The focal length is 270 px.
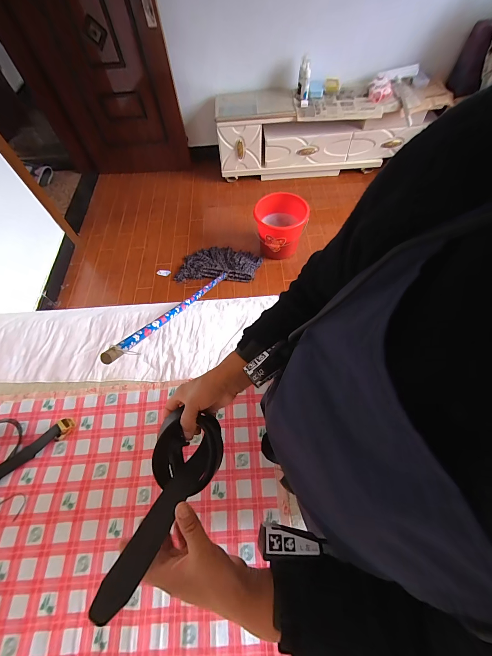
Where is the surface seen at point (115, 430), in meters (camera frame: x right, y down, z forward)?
(-0.383, 0.299, 0.798)

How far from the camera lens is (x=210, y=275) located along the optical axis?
162.5 cm

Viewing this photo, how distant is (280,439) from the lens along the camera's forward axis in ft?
1.053

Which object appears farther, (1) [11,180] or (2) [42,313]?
(1) [11,180]

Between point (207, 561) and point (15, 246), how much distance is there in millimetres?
1910

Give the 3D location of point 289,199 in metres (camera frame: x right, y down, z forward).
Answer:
(0.247, -0.723, 1.537)

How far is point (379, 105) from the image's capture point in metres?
1.543

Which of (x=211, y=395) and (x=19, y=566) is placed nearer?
(x=211, y=395)

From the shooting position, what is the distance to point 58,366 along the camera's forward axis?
2.940ft

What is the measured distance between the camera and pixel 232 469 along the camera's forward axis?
726 millimetres

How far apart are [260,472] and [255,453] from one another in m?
0.049

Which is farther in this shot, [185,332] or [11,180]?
[11,180]

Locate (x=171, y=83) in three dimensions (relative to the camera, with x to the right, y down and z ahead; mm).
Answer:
(-509, -1683, 1873)

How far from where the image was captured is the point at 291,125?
1647 mm

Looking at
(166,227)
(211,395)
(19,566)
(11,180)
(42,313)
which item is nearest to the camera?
(211,395)

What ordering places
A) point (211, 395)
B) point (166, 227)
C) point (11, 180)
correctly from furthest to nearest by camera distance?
point (166, 227) → point (11, 180) → point (211, 395)

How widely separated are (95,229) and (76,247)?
7.40 inches

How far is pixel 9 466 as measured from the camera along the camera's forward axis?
75.4cm

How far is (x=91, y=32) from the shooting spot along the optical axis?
5.192 feet

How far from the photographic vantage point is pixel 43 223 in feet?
5.292

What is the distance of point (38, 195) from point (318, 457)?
79.54 inches

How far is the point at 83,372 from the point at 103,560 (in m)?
0.511

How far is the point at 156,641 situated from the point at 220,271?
4.743 ft
